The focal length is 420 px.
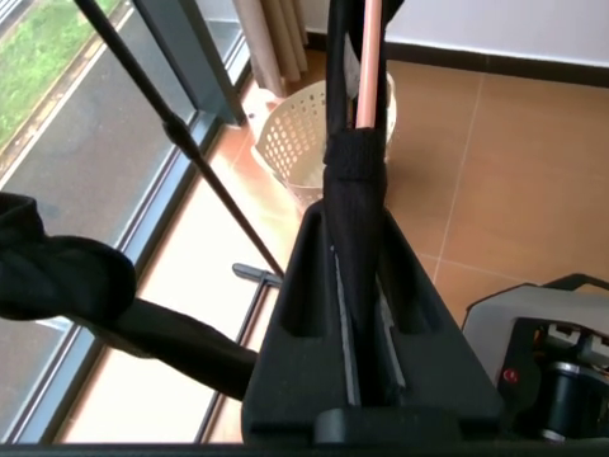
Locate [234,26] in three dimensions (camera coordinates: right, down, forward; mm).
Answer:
(-313, -905, 1847)

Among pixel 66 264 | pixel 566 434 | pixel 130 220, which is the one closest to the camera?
pixel 66 264

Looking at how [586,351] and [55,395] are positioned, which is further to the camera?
[55,395]

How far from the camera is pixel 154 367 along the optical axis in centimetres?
132.3

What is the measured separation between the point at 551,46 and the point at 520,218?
2.116ft

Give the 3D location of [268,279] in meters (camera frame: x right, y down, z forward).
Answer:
(-0.117, 0.167, 1.348)

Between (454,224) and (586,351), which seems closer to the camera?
(586,351)

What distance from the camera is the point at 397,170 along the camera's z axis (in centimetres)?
149.4

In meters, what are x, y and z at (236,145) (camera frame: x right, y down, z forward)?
(-0.274, -0.337, 1.683)

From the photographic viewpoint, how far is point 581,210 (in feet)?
4.211

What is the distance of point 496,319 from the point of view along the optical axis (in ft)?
3.080

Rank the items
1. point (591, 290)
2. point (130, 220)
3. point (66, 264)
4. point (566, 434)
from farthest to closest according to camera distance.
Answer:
point (130, 220) > point (591, 290) > point (566, 434) > point (66, 264)

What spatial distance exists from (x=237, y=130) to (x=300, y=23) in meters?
0.481

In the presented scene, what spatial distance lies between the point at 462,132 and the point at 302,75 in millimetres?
700

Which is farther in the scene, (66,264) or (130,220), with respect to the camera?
(130,220)

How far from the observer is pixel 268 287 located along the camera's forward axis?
1353mm

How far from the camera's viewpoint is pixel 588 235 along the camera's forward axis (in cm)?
124.4

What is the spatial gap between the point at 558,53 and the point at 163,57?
1414 millimetres

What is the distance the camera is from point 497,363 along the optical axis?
0.891m

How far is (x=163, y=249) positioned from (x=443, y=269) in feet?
3.236

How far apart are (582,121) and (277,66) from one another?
1128 millimetres

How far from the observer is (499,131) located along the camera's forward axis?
1477 mm

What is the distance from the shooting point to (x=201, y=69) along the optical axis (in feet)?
4.754
